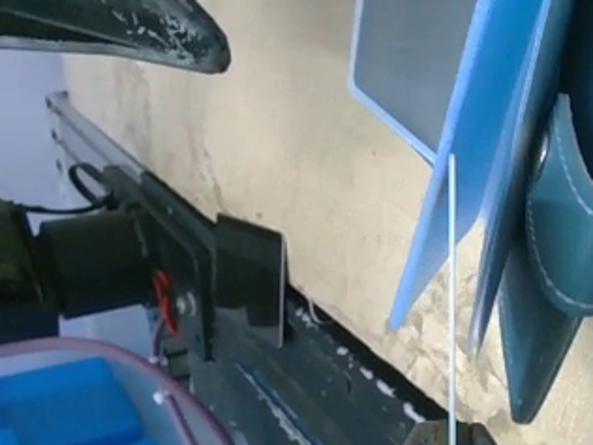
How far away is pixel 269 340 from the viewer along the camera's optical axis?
1.317ft

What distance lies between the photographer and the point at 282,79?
1.137 feet

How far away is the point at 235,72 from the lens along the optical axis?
393mm

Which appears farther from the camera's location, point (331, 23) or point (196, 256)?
point (196, 256)

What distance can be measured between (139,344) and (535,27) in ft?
1.886

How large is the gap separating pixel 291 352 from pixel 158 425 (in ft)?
1.043

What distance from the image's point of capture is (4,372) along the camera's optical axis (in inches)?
30.52

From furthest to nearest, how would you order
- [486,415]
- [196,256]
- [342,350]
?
[196,256] > [342,350] > [486,415]

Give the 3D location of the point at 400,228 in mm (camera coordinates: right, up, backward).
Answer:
(36, -2, -281)

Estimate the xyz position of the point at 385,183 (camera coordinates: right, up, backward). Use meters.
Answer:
(0.031, 0.014, -0.284)

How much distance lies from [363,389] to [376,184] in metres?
0.085

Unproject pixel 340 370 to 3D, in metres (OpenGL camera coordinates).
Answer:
(0.019, -0.062, -0.342)

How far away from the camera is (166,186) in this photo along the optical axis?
1.773 ft

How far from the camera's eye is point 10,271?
48.7cm

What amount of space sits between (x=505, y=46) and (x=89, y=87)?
581 millimetres

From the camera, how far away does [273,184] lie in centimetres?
37.8

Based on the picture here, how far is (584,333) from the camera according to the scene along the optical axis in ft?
0.663

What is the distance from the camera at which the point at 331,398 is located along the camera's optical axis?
35.6 centimetres

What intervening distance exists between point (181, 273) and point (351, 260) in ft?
0.660

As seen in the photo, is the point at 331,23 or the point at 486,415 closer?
the point at 486,415

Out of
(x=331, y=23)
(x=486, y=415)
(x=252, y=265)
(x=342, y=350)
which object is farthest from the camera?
(x=252, y=265)
